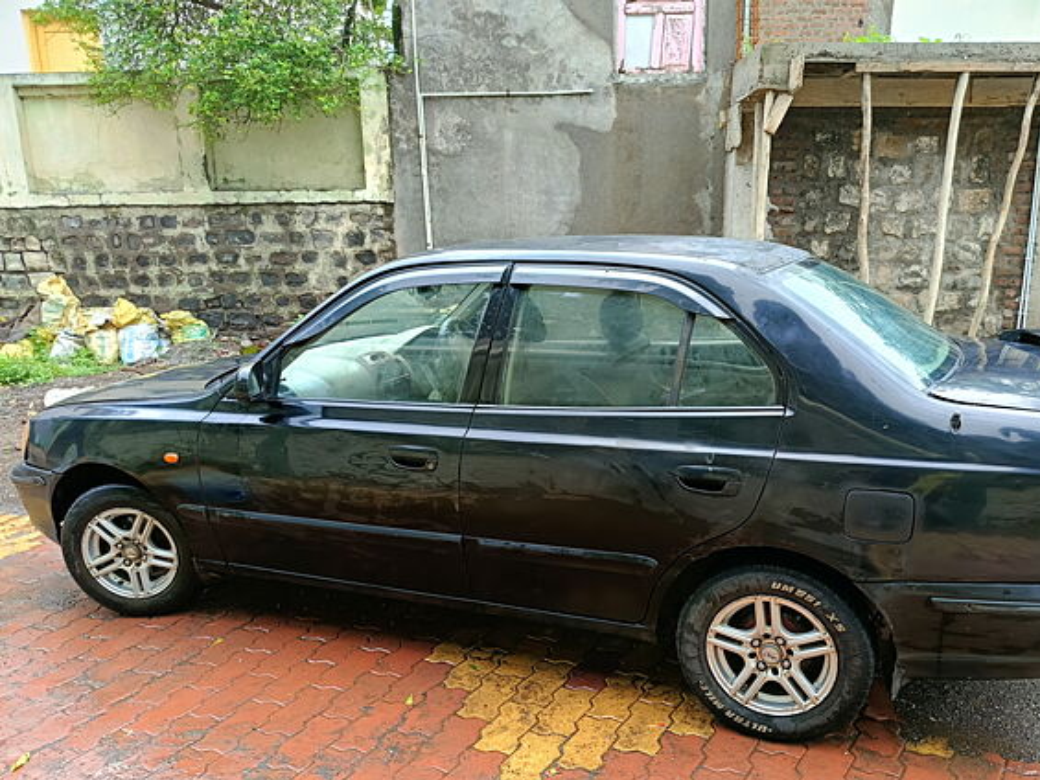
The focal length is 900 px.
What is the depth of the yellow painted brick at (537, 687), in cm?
352.0
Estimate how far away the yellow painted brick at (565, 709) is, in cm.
334.2
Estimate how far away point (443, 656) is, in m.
3.770
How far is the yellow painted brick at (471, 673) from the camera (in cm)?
360.9
